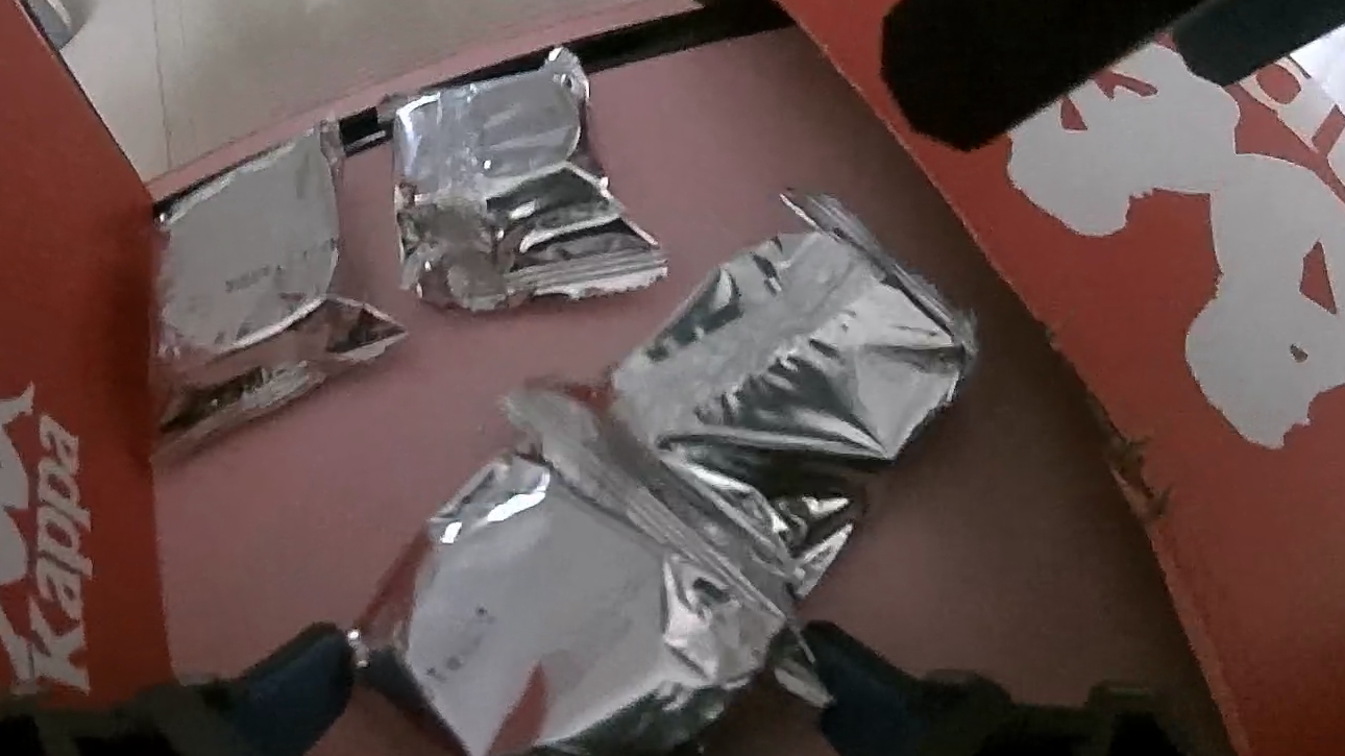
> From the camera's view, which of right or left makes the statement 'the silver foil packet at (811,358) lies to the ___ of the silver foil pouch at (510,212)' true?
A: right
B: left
A
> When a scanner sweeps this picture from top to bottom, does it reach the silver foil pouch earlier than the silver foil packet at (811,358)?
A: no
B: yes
B
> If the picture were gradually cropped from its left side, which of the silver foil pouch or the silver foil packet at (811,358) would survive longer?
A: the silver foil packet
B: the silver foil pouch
A
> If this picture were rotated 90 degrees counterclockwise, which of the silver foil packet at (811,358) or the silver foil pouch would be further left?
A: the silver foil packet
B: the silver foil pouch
B
